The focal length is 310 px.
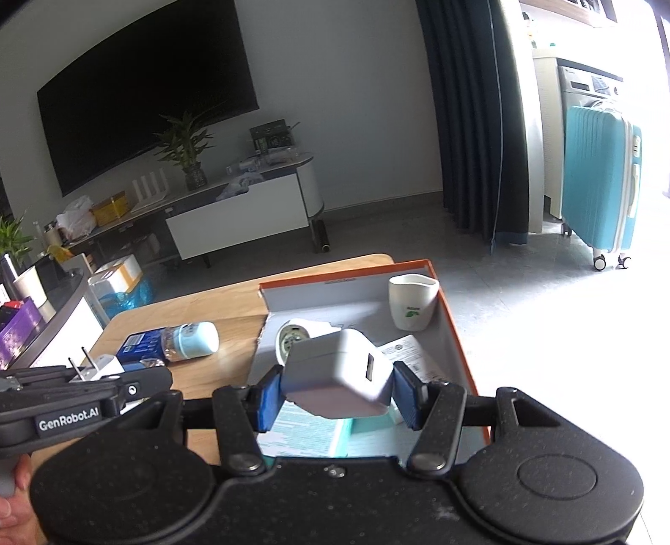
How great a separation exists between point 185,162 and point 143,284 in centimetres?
62.5

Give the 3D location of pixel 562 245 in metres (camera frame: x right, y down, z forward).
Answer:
(0.994, -0.137, 1.112)

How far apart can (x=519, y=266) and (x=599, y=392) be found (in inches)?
23.95

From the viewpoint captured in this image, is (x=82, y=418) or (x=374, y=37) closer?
(x=82, y=418)

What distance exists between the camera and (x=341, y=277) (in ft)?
1.313

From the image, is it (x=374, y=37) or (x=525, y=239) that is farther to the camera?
(x=374, y=37)

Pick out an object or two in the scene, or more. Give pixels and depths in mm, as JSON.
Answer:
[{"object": "orange-rimmed box", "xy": [455, 337], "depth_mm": 260}, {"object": "USB charger", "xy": [341, 379], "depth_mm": 102}]

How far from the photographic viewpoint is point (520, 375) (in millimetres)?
661

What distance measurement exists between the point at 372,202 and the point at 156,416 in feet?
5.594

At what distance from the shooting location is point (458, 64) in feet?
3.210

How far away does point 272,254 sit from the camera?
1.548 meters

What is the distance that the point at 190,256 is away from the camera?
1.292 metres

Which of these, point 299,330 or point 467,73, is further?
point 467,73

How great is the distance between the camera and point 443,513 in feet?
0.128

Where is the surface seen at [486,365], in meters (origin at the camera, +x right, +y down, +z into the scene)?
(0.390, 0.234, 0.718)

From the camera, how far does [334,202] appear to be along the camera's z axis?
5.583 ft

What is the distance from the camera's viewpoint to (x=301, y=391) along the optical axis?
0.358ft

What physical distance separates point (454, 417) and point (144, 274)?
1656mm
